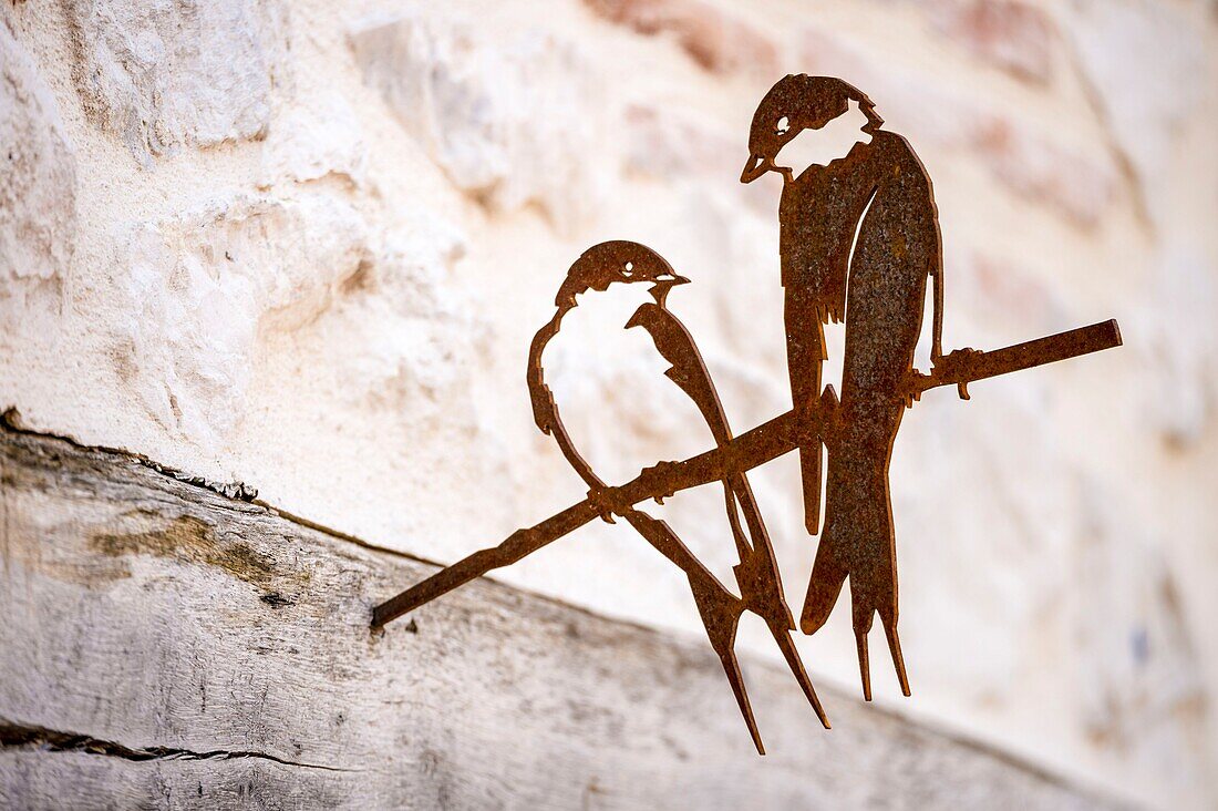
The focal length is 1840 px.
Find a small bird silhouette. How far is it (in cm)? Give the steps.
Location: (881, 314)
Endpoints: (838, 80), (867, 699)
Size in the image = √((867 − 838)² + (699 − 80)²) = 620 px
Real size ≈ 19.5 cm
Depth = focal length × real size ÷ size in the image = 1840 × 19.5 ÷ 620 = 57.9 cm
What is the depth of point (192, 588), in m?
0.575
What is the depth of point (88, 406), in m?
0.570
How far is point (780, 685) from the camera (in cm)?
77.2
